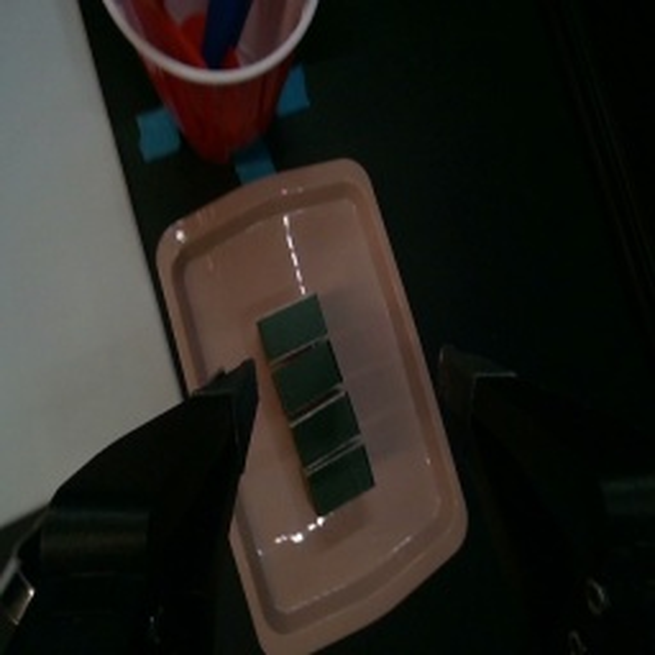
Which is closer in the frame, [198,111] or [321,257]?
[198,111]

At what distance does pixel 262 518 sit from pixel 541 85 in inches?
13.65

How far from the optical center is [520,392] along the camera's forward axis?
10.4 cm

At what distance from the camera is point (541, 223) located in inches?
12.80

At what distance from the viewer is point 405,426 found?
0.923 feet

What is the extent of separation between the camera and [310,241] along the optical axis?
28.5 cm

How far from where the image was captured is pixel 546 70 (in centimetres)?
34.6

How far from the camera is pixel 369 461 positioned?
0.897 feet

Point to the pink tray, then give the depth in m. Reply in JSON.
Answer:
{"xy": [228, 285], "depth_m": 0.271}

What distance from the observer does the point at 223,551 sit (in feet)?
0.361

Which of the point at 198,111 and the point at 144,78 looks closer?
the point at 198,111

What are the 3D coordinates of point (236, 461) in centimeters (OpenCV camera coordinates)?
(-2.9, 3.1, 12.2)

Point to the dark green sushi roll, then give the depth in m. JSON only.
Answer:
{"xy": [313, 402], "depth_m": 0.251}

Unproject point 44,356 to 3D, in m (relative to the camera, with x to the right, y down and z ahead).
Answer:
(-0.175, 0.013, 0.242)

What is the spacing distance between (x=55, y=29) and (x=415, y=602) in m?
0.378

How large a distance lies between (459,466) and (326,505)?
0.105 meters

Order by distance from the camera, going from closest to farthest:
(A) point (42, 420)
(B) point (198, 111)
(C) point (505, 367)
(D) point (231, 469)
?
(D) point (231, 469)
(B) point (198, 111)
(A) point (42, 420)
(C) point (505, 367)

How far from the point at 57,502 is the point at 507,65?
38.5cm

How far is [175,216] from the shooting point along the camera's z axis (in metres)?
0.268
